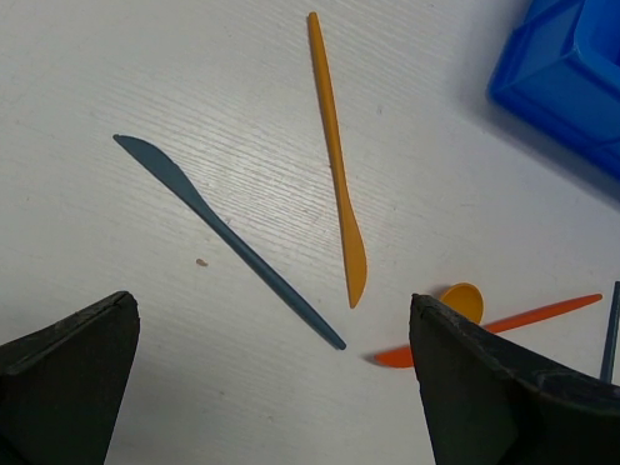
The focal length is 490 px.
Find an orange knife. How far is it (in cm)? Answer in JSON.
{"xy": [335, 158], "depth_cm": 31.3}
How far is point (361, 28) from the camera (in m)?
0.322
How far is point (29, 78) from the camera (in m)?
0.274
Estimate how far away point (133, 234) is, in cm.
28.6
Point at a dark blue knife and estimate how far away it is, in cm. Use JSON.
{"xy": [229, 243], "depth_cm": 29.8}
